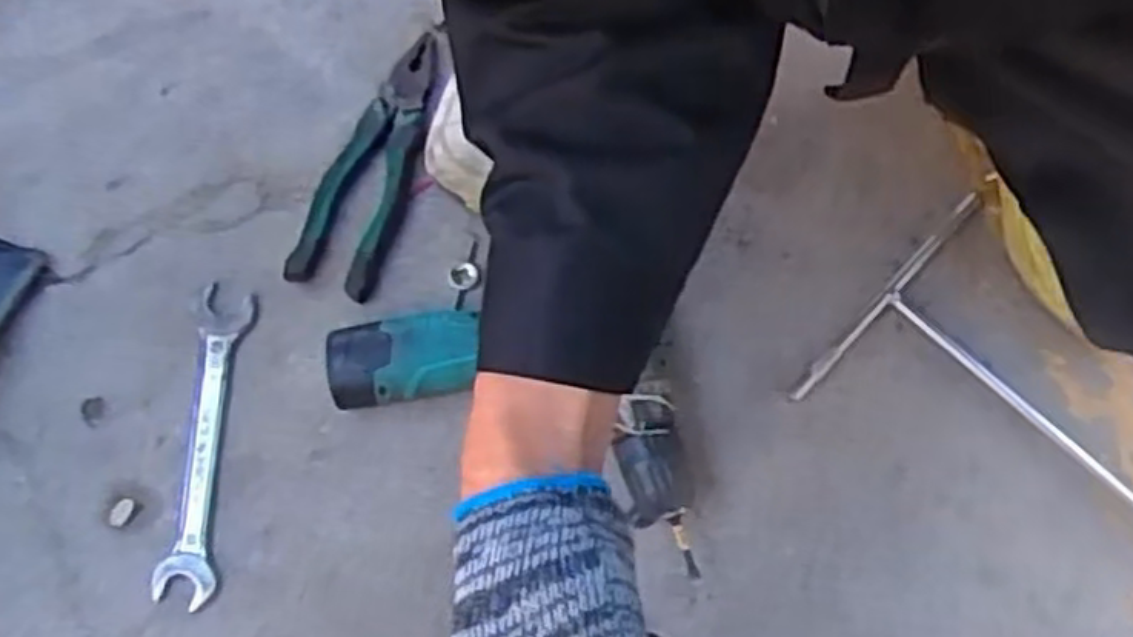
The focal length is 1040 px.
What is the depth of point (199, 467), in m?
0.616
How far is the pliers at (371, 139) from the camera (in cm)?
68.8
